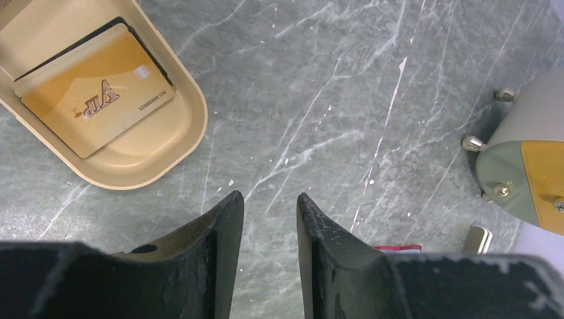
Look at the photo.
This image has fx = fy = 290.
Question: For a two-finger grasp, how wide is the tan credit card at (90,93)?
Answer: 0.087 m

